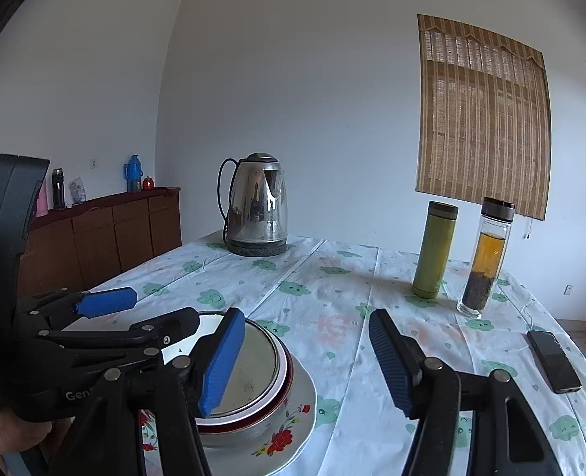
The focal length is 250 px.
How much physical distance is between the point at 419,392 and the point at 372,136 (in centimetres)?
177.9

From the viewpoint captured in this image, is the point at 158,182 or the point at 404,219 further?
the point at 158,182

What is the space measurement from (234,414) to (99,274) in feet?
6.853

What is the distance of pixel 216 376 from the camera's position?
7.6 cm

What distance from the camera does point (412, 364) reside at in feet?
0.229

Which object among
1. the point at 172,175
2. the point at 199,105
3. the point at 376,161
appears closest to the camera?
the point at 376,161

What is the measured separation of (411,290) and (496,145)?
5.481ft

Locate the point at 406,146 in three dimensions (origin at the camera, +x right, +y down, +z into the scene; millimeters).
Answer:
(775, -641, 1524)

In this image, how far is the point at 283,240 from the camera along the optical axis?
644 millimetres

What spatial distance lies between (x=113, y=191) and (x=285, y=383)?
260.2cm

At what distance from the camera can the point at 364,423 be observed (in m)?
0.186

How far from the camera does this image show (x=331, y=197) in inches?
70.67

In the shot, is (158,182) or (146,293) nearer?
(146,293)

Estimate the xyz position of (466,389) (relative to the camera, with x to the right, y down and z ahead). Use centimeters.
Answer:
(5.7, 5.0, 5.6)

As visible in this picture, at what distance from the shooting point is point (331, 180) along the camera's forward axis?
5.784ft

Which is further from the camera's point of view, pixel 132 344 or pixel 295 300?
pixel 295 300

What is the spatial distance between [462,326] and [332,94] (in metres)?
1.742

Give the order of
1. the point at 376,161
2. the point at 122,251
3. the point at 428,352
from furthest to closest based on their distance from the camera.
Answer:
the point at 122,251, the point at 376,161, the point at 428,352

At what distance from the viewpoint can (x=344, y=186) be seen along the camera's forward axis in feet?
5.709

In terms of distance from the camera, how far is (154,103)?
2.160 metres

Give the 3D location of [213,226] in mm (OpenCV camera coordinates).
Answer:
(-746, -112, 2267)

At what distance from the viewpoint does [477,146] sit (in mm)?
1346

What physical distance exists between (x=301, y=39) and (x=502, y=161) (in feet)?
5.913
